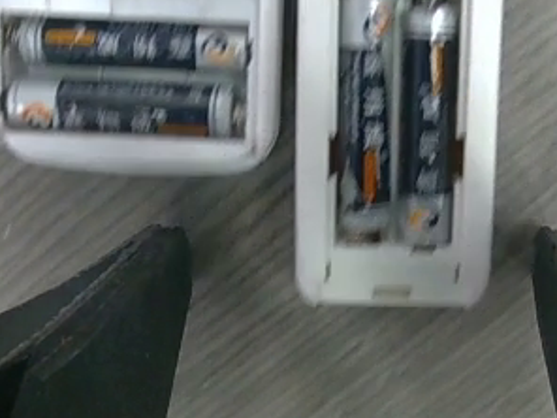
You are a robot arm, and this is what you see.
Of the point at 465,371 and the point at 377,17, which is a longer way from the camera? Format: JSON
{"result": "point at 465,371"}
How far away does the point at 249,243 sit from the point where this was shot, in cm? Format: JSON
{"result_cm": 15.6}
Which of these is closer to the viewer: the point at 375,132 or the point at 25,226? Format: JSON
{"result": "point at 375,132"}
depth from camera for the point at 2,225
I need it in cm. Format: JSON
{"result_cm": 16.1}
What's the camera's distance to the point at 488,368, in cm? Format: JSON
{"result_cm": 15.5}
Not the pixel distance, the real one: how far is the point at 488,368 from the point at 465,371, in cm? Format: JSON
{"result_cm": 0.5}
